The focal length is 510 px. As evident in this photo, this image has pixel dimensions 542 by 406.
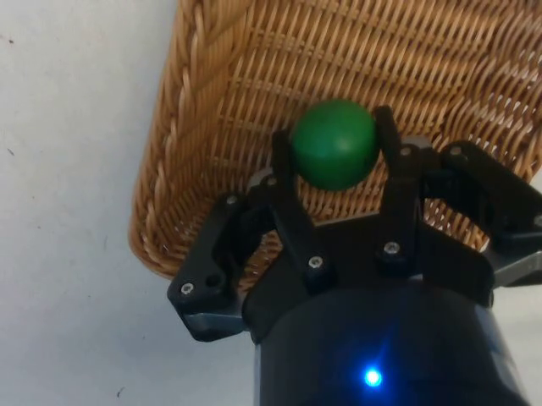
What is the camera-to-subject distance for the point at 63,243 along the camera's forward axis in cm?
35.1

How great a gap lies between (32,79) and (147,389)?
0.961ft

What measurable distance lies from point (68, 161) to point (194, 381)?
23.9 centimetres

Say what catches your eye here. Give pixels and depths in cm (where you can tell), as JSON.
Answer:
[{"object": "woven wicker basket", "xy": [196, 111], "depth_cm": 25.0}, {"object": "small green ball", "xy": [334, 144]}]

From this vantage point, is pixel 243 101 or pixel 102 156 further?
pixel 102 156

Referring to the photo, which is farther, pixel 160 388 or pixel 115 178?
pixel 160 388

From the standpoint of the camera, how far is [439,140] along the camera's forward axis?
0.31 meters

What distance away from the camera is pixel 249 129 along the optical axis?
0.974 ft

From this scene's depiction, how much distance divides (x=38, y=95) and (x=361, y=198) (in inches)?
7.87

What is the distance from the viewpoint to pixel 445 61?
0.948 feet

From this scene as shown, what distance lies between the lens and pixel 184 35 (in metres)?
0.21

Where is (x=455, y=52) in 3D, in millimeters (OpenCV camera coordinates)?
(101, -88, 287)

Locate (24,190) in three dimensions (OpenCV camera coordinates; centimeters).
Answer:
(-15.4, -1.3, 32.3)

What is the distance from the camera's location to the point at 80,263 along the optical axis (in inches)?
14.30

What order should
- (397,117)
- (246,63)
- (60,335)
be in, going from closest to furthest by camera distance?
(246,63)
(397,117)
(60,335)

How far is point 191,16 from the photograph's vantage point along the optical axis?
0.21 metres

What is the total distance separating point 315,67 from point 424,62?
0.201 feet

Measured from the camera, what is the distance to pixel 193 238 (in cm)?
30.1
